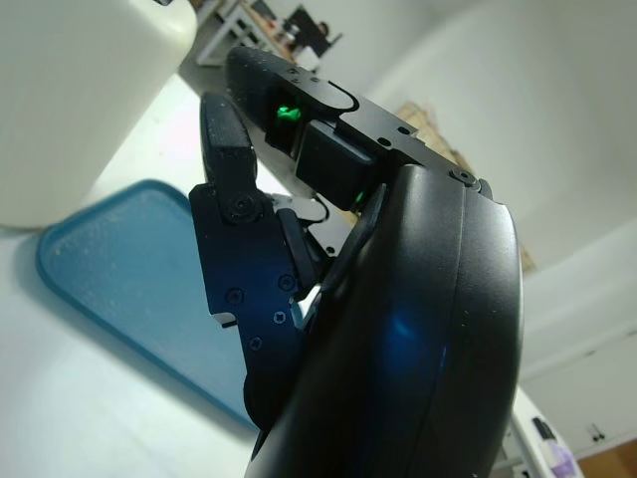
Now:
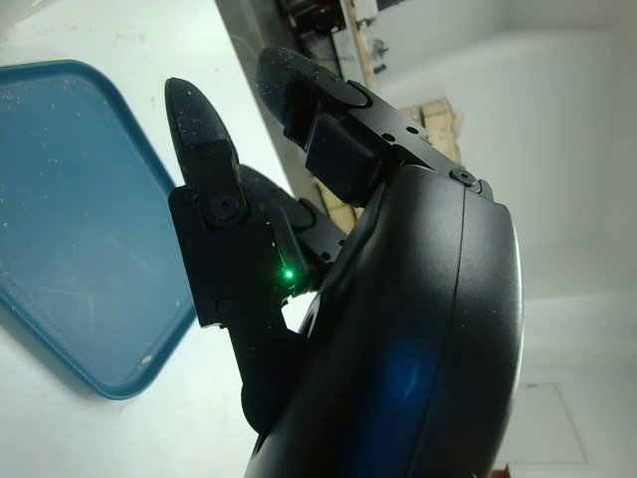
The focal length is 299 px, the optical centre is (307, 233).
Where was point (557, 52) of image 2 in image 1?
[491, 20]
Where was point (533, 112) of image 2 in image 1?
[496, 77]
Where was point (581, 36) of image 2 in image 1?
out of view
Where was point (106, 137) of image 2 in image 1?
[183, 228]
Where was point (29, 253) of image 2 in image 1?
[168, 329]
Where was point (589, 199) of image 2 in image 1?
[590, 129]
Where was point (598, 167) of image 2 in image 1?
[582, 97]
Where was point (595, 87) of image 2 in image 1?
[541, 32]
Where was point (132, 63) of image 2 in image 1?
[176, 169]
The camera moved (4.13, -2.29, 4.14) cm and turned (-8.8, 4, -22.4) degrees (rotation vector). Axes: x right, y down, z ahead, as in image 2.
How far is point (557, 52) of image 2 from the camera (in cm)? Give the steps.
In image 1: (491, 20)
Lens distortion: too large to triangulate
Depth by eye ≈ 265.7 cm
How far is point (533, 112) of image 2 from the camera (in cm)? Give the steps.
In image 1: (496, 77)
Lens distortion: small
With the camera's turn undone = (496, 77) rotated by (8.8, -4, 22.4) degrees = (535, 110)
Shift in x = 535 - 533 = 2 px, too small to triangulate
Depth by eye ≈ 290.9 cm
